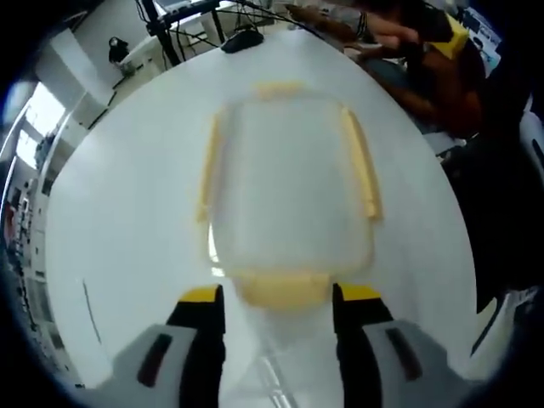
1. How far is the spot at pixel x=329, y=206 from me, looking through this camera? Reply in plain English.
Depth: 14.5 cm.
2. distance from camera to the spot at pixel x=423, y=157? Reply in plain English.
Around 15.0 cm.
3. Distance from the spot at pixel x=367, y=326 to the spot at pixel x=281, y=271? Reply in plain English.
It's about 8.2 cm.
4. What's the distance from my viewpoint to the spot at pixel x=262, y=112? Reply in plain English.
Depth: 18.7 cm.
5. Can you tell how far the spot at pixel x=281, y=271 is from the camera? Reply in plain English.
13.1 cm.
6. Which is closer to the camera if you compare the spot at pixel x=367, y=326 and the spot at pixel x=140, y=194? Reply in plain English.
The spot at pixel x=367, y=326 is in front.
7. What is the depth value of the spot at pixel x=338, y=204? Reply in plain English.
About 14.5 cm.
8. Using depth, how far is the spot at pixel x=338, y=204 from the spot at pixel x=329, y=206? Reply in plain English.
About 0.8 cm.
